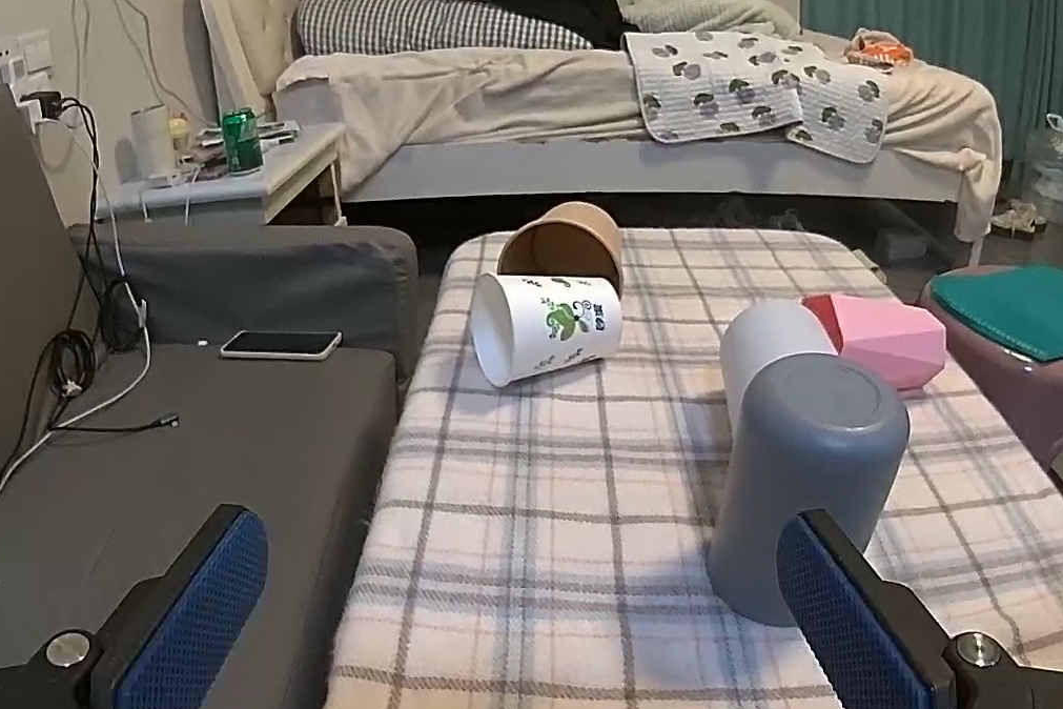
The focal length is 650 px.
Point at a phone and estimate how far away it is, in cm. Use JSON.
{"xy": [266, 345], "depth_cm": 84.7}
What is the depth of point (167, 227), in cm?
88.8
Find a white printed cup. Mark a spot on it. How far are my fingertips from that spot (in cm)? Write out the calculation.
Where the fingertips would meet: pixel (517, 500), depth ≈ 13.1 cm
White printed cup: pixel (534, 326), depth ≈ 38.1 cm
Forward = object depth - fingertip depth = 38.1 - 13.1 = 25.0 cm
Right of the fingertips ≈ 1.0 cm
Down from the fingertips ≈ -3.8 cm
Total distance = √(forward² + right² + down²) = √(25.0² + 1.0² + (-3.8)²) = 25.3 cm
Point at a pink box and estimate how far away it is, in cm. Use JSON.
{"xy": [897, 340], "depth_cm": 35.3}
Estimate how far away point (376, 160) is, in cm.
151.1
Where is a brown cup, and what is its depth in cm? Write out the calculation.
Pixel: (570, 241)
Edges: (515, 233), (621, 249)
Size in the image = √((621 - 515)² + (249 - 233)²) = 107 px
Physical size ≈ 7.4 cm
Distance = focal length × physical size / size in the image = 650 × 7.4 / 107 = 45.0 cm
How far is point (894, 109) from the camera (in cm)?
140.0
